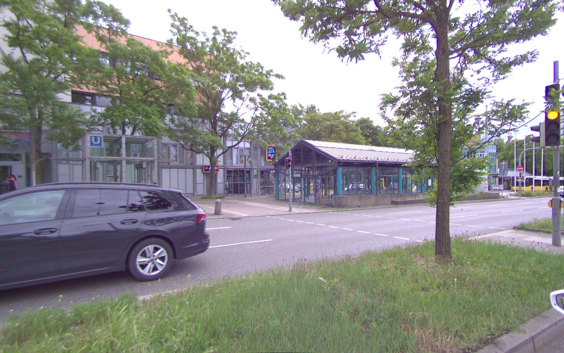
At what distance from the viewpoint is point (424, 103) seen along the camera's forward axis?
424 cm

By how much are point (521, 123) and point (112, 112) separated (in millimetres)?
15891

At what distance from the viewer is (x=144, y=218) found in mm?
4404

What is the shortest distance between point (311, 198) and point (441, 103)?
1766 cm

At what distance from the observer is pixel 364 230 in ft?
29.2

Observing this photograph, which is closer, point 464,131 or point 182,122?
point 464,131

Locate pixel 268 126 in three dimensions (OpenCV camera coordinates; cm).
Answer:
(-138, -443, 2565)

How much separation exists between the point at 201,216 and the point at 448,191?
4.06 m

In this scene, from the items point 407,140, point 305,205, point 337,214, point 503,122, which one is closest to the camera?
point 503,122

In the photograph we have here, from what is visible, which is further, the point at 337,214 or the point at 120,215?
the point at 337,214

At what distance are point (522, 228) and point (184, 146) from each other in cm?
2236

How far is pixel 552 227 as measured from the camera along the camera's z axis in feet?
28.0

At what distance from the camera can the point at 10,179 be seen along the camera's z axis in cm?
2012

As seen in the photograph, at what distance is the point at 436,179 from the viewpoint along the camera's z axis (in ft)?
14.3

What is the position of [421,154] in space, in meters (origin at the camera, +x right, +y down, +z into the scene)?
(2.23, -0.37, 4.69)

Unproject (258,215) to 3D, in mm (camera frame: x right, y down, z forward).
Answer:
(-1203, 1693, 13738)

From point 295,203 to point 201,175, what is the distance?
45.5ft

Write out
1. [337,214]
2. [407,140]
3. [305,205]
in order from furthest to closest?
[305,205], [337,214], [407,140]

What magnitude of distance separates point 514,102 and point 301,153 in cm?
1962

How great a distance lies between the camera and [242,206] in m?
17.4

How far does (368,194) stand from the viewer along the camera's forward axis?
799 inches

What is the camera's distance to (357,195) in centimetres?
1967

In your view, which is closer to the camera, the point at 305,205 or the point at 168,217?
the point at 168,217
